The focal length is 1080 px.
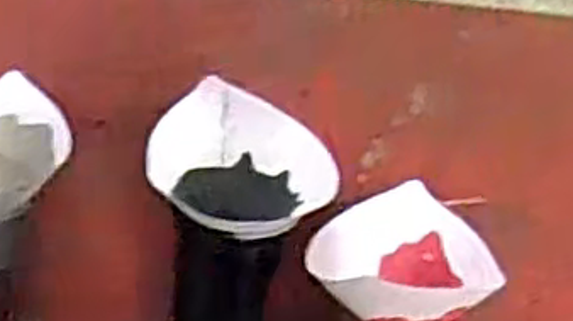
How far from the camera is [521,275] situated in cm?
80.1

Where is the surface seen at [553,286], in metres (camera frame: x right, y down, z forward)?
(0.191, 0.090, 0.794)

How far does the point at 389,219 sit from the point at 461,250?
5.4 centimetres

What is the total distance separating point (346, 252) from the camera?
0.73 m

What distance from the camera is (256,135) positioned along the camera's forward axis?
2.320 ft

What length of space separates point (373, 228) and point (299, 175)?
70 millimetres

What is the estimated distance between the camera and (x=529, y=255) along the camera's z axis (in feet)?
2.60

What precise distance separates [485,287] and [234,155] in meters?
0.18

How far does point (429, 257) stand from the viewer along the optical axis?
0.72m

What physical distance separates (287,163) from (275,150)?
0.47 inches

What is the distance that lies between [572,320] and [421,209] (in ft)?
0.51

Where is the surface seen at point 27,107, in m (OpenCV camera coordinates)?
(-0.166, -0.034, 0.687)

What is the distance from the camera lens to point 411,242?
73.3 centimetres

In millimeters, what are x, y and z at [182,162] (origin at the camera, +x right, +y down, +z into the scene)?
(-66, 1, 686)

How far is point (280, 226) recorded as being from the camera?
0.68 m

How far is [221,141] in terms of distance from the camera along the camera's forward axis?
70.9cm

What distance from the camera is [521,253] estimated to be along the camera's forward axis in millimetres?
795

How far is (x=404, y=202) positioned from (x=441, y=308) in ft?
0.28
